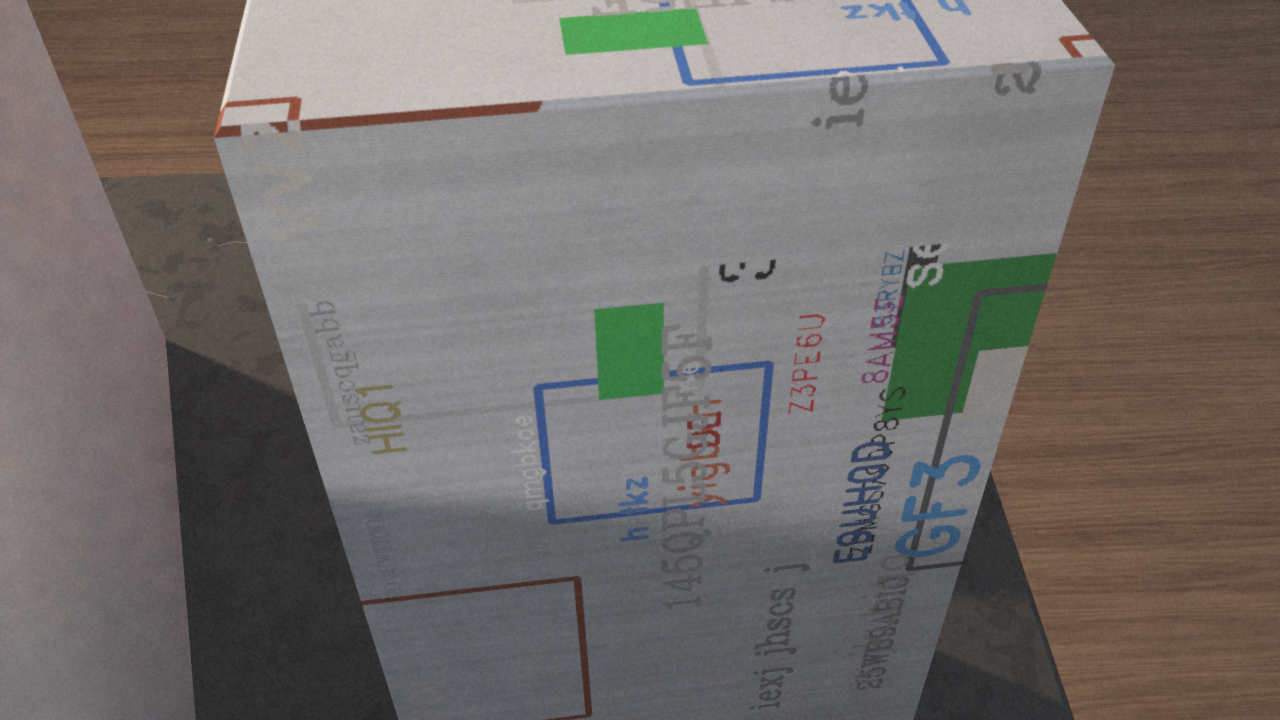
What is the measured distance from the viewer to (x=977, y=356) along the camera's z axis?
0.154 m

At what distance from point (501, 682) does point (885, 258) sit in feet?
0.334

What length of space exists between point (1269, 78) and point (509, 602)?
203.7 cm

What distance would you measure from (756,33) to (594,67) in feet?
0.063

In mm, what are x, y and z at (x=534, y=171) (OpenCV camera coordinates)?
(-11, -20, 124)

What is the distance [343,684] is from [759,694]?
0.100 m

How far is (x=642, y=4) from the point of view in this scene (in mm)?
134

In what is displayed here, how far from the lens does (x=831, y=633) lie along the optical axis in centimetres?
19.8

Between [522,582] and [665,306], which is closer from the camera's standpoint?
[665,306]

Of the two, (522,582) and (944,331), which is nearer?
(944,331)

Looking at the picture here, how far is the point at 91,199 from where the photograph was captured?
28.0cm

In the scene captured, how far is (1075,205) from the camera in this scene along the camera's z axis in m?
1.625

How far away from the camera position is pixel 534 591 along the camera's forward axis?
17.8 cm

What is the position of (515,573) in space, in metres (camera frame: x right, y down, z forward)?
(-0.019, 0.032, 0.174)

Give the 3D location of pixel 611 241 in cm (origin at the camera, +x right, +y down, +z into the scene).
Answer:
(-0.3, -1.4, 13.2)

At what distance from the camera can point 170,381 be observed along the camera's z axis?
12.79 inches

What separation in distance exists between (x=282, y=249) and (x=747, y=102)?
0.175 ft

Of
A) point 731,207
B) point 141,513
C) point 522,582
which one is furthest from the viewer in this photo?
point 141,513

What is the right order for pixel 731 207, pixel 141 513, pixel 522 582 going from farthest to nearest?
pixel 141 513 > pixel 522 582 > pixel 731 207

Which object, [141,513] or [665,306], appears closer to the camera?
[665,306]

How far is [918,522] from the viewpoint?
0.179 meters

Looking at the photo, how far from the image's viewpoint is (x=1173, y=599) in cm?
115.6

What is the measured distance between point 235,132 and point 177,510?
19.8 cm
